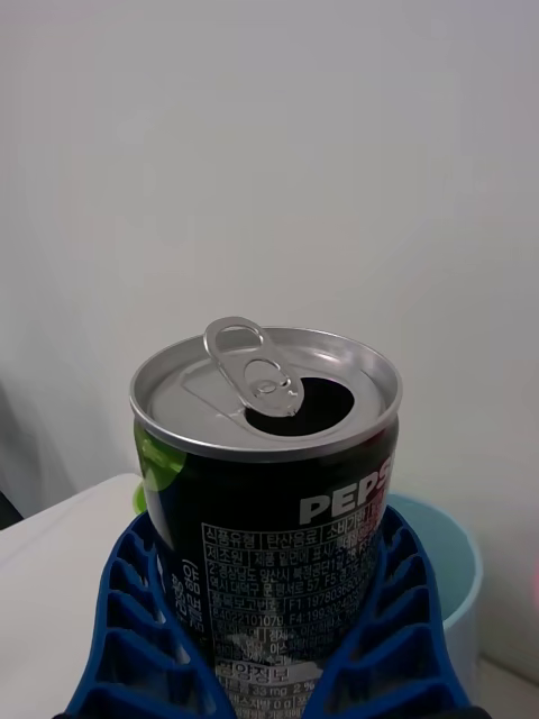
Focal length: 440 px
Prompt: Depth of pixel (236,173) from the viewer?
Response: 51 cm.

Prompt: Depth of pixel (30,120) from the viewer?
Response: 86 cm.

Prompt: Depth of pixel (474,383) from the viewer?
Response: 38 cm.

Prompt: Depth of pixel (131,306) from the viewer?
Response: 79 cm.

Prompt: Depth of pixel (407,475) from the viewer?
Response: 46 cm.

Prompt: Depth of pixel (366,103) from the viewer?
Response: 37 cm.

